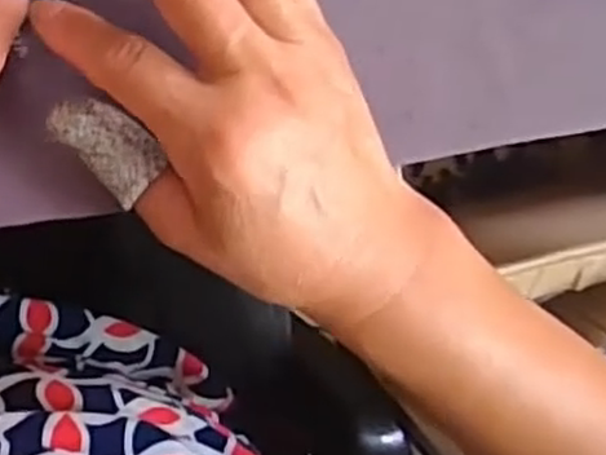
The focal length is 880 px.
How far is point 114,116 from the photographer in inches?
11.32

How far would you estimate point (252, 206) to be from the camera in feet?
0.896

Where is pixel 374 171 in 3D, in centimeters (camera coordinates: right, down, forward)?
(2.3, -1.9, 30.4)

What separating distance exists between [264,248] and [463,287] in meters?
0.075

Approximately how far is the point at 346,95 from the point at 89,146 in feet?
0.283

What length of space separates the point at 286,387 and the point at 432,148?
0.588 feet

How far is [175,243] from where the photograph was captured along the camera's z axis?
0.976ft

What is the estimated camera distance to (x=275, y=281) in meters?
0.295

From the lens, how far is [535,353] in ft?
1.112

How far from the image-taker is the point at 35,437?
0.297 metres

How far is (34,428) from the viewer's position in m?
0.300

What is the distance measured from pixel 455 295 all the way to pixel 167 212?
0.101m

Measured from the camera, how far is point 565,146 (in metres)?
0.964

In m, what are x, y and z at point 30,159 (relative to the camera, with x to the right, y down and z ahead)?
(-0.099, -0.024, 0.310)

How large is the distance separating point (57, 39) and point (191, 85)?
0.053 meters

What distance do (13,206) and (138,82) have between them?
8.1cm

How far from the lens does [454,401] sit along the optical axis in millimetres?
322

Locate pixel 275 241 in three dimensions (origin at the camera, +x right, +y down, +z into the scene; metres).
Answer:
(-0.009, 0.004, 0.283)
